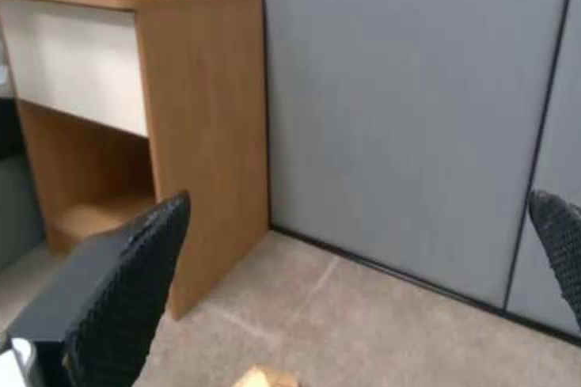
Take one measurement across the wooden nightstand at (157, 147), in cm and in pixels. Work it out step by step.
True size ≈ 49.2 cm
Edges: (28, 151), (265, 145)
Apparent size = √((265 − 28)² + (151 − 145)²) = 237 px
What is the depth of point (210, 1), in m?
0.680
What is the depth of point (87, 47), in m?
0.627
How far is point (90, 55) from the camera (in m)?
0.630
